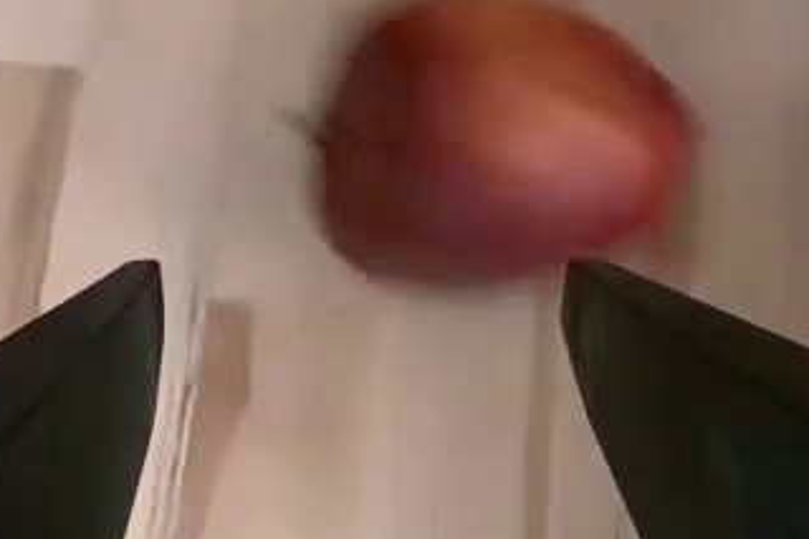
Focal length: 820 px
Query: Tell me how much farther the gripper must advance to line up with the apple at (501, 135).
1) 15.9 cm
2) 4.1 cm
3) 6.4 cm
4) 10.1 cm
Result: 3
Query: For alignment with the apple at (501, 135), how should the TCP move across and up or down in its own frame?
1) left 3.1 cm; up 0.0 cm
2) right 3.1 cm; up 0.0 cm
Result: 2
